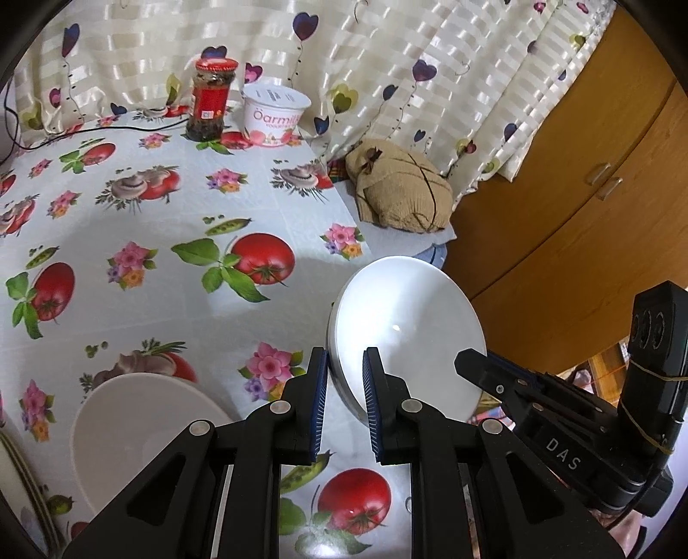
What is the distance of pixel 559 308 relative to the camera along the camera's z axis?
631 mm

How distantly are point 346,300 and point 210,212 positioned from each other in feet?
0.728

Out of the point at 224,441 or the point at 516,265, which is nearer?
the point at 224,441

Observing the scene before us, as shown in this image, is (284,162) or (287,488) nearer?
(287,488)

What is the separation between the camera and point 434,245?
0.714m

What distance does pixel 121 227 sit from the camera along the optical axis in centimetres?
21.0

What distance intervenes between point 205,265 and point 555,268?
883mm

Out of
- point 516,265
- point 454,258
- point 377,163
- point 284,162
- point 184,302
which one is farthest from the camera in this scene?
point 454,258

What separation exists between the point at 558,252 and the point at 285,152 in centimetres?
79.1

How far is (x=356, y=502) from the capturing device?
0.171 metres

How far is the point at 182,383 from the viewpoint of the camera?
0.118m

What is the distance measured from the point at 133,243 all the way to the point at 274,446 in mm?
261

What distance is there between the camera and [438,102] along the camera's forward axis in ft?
1.895

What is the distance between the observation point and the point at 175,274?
8.52 inches

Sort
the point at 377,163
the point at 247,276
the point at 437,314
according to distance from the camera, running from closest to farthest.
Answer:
the point at 437,314 < the point at 247,276 < the point at 377,163

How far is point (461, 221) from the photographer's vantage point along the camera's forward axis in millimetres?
869

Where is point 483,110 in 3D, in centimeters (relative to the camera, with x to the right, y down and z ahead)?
(41.0, -51.7, 55.6)

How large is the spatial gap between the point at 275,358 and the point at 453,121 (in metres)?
0.797

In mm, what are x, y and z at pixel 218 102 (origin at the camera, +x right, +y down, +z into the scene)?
(-183, -275, 288)

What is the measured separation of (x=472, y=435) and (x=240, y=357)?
0.188m

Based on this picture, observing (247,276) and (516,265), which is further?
(516,265)

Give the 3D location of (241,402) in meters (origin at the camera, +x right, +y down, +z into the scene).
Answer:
(-0.080, 0.091, 0.186)

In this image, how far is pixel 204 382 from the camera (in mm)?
182
